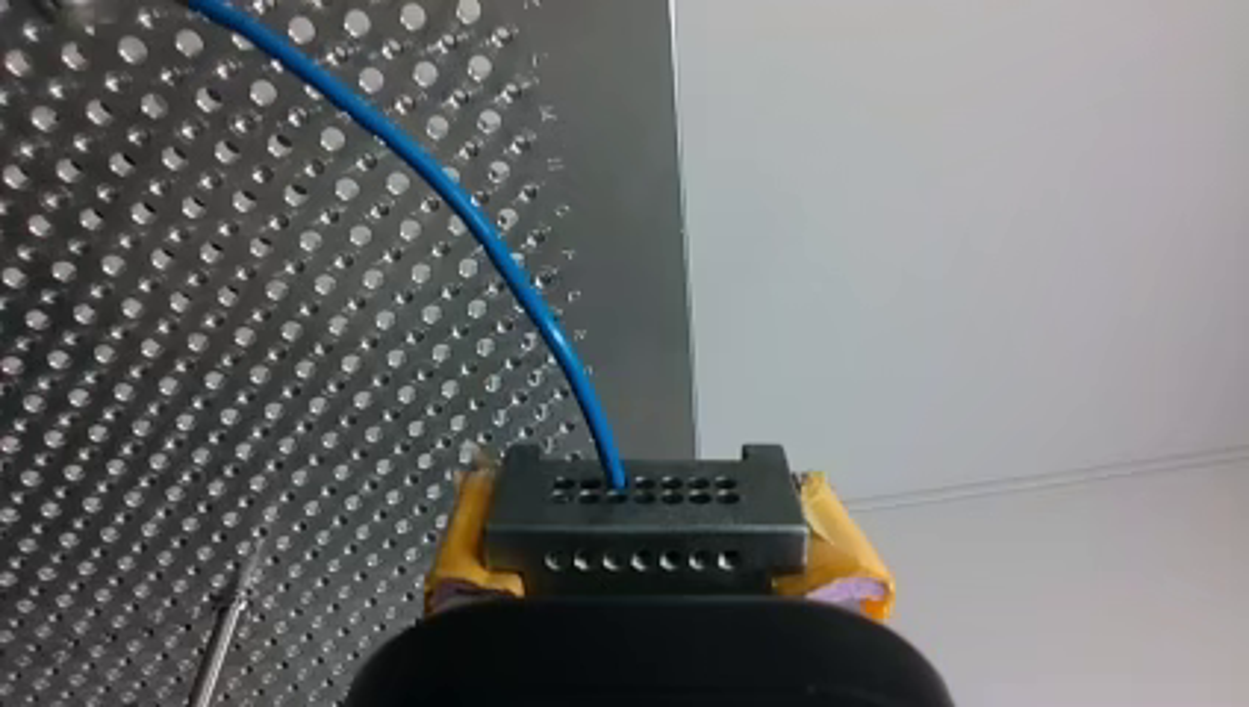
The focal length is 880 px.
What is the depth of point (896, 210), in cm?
104.5
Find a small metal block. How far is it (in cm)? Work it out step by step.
Location: (699, 531)
Opposite edges: (487, 523), (802, 519)
Size in the image = sqrt((802 - 487)^2 + (523 - 519)^2) = 315 px
Physical size ≈ 4.4 cm
Depth = focal length * physical size / size in the image = 880 * 4.4 / 315 = 12.3 cm
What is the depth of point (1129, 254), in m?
1.153
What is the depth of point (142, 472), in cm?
42.1
